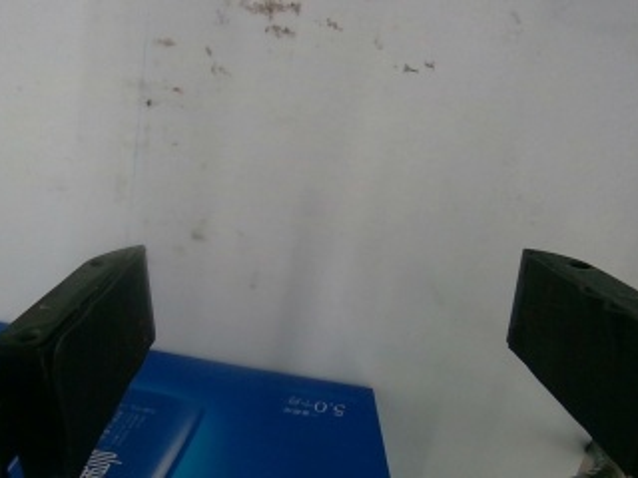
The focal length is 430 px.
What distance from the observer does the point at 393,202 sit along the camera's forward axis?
23.9 cm

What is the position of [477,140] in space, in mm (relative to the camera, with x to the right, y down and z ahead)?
(82, -52, 232)

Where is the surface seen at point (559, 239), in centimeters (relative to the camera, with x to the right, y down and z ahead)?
(13.1, 0.0, 24.5)

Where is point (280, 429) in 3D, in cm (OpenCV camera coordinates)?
(-2.0, 9.4, 21.3)

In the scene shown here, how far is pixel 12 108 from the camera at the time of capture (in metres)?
0.225

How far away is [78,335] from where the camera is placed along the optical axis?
64 mm

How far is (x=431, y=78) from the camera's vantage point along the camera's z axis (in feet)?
0.735

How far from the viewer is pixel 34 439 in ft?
0.194

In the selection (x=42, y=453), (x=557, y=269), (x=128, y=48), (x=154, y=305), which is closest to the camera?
(x=42, y=453)

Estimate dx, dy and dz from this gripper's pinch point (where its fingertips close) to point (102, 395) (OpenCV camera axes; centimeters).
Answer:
(-3.9, 1.9, -4.2)

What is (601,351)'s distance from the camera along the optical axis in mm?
73

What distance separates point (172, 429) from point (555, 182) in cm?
23.1

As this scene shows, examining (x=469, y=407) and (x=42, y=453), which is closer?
(x=42, y=453)

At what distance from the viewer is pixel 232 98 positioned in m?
0.225

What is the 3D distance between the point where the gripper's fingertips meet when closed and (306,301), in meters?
0.141

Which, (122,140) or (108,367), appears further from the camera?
(122,140)

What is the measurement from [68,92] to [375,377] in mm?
238

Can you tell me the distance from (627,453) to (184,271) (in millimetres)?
218

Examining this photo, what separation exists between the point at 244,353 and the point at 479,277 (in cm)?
14.4

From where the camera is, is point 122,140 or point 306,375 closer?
point 122,140

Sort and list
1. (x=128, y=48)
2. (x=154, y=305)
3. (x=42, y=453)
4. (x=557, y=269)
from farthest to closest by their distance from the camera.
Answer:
(x=154, y=305), (x=128, y=48), (x=557, y=269), (x=42, y=453)

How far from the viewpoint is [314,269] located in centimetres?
24.7

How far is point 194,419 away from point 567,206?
0.224 m

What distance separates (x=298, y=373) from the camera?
262mm

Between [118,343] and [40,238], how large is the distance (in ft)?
0.684

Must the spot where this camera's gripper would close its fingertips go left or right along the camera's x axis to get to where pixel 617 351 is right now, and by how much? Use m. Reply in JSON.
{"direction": "right", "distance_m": 0.045}

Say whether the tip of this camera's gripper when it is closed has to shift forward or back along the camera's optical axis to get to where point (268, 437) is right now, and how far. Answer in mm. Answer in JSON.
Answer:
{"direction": "forward", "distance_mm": 93}
